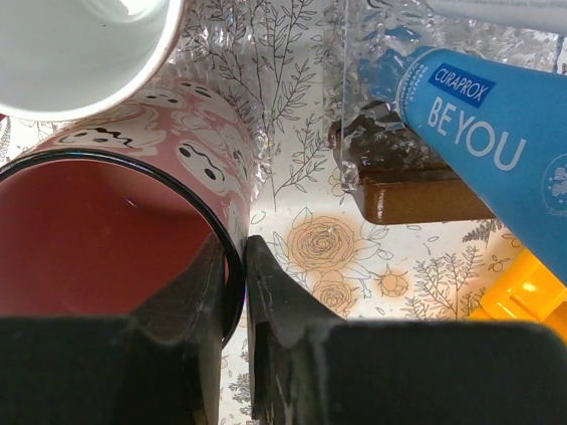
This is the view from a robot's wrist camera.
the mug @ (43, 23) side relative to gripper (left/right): left
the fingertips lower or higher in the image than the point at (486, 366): higher
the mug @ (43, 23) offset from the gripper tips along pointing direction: 6.6 cm
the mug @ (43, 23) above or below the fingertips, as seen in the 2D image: above
